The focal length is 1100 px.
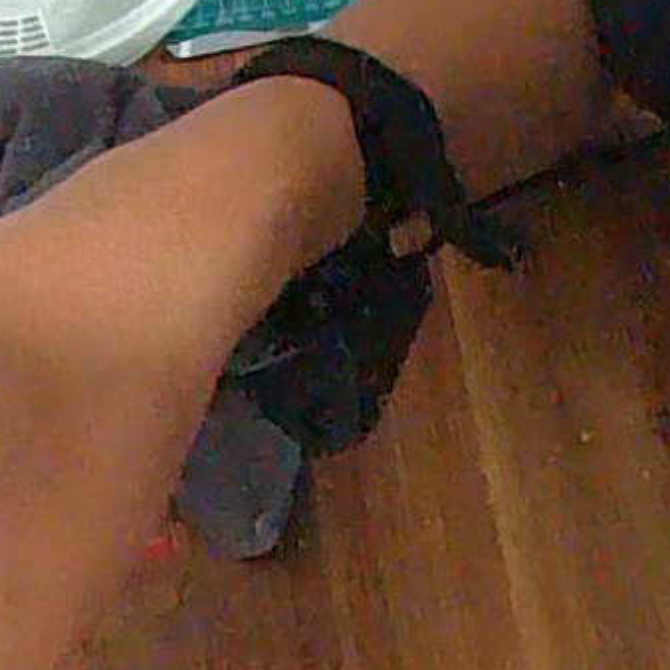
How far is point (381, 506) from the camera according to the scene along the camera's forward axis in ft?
1.17

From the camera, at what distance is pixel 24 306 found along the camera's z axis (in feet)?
0.57

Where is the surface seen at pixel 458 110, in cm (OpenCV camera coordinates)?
(4.2, -7.5, 36.4)

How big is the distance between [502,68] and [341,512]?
15.2 cm

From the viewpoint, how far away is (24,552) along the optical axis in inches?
6.67

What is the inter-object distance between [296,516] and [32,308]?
19.1 centimetres

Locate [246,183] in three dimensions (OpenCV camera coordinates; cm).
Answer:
(-1.8, -3.0, 22.0)

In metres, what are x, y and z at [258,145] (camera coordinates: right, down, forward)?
(-0.016, -0.040, 0.232)

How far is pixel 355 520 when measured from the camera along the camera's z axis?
357mm

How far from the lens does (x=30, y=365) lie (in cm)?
17.3

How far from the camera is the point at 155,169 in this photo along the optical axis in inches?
8.63

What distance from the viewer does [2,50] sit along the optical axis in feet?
1.57

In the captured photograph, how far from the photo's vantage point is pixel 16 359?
0.17m

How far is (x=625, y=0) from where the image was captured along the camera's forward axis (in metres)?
0.34
